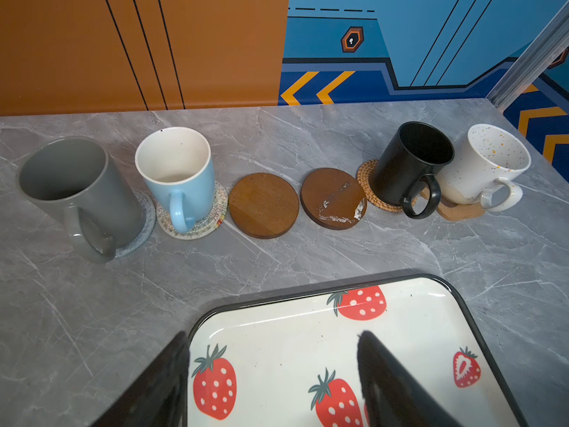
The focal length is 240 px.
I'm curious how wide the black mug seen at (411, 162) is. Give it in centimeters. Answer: 8.2 centimeters
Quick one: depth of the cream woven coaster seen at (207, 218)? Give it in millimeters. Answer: 354 millimeters
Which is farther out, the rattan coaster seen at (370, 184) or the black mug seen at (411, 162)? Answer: the rattan coaster
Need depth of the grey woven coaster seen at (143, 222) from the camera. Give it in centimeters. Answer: 33.7 centimeters
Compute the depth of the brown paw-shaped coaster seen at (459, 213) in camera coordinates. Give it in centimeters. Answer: 40.5 centimeters
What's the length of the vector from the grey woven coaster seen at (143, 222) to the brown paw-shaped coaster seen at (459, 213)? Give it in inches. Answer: 19.8 inches
